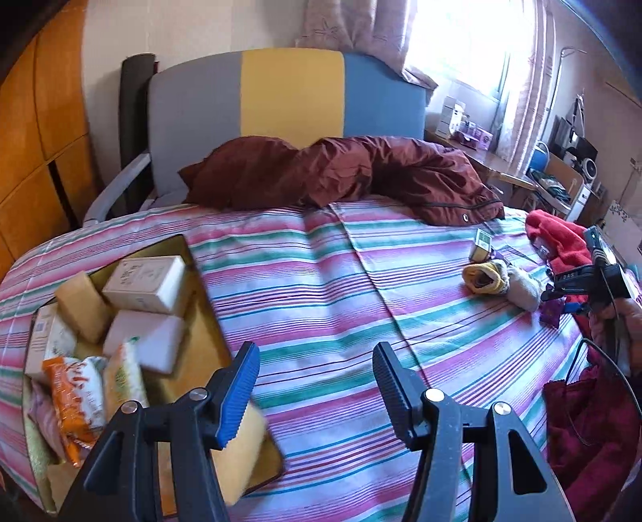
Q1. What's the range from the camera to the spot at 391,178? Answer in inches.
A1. 17.4 inches

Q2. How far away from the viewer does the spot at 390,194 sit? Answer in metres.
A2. 0.453 metres

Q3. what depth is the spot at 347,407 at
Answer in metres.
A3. 0.196 metres

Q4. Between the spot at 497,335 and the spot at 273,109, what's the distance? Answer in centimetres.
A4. 91.4 centimetres

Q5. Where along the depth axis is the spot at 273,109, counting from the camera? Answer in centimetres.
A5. 72.0 centimetres

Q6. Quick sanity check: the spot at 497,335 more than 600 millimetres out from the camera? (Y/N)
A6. N

